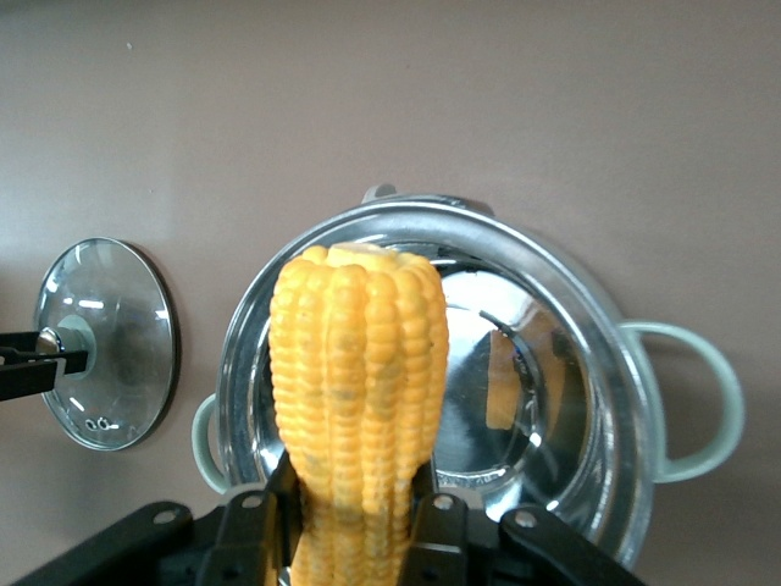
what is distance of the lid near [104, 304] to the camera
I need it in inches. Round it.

20

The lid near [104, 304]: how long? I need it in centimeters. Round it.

23

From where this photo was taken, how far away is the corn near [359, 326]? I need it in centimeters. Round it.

11

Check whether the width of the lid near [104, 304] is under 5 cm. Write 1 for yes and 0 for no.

0

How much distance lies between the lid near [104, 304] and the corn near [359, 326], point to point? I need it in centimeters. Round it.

50

